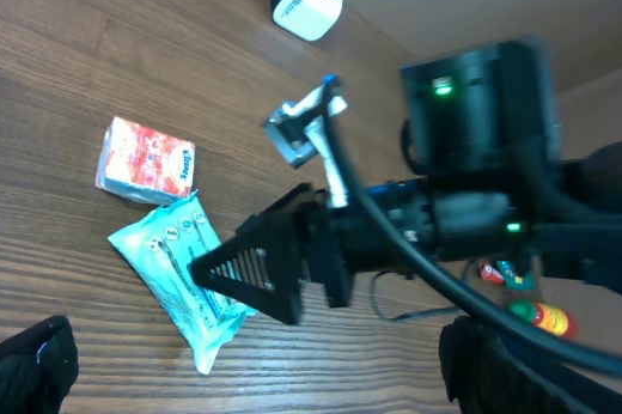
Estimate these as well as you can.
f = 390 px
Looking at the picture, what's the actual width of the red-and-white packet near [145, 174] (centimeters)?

7.2 cm

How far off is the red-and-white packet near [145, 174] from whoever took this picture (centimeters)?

30.1 cm

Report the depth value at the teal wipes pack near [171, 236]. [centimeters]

29.6 cm

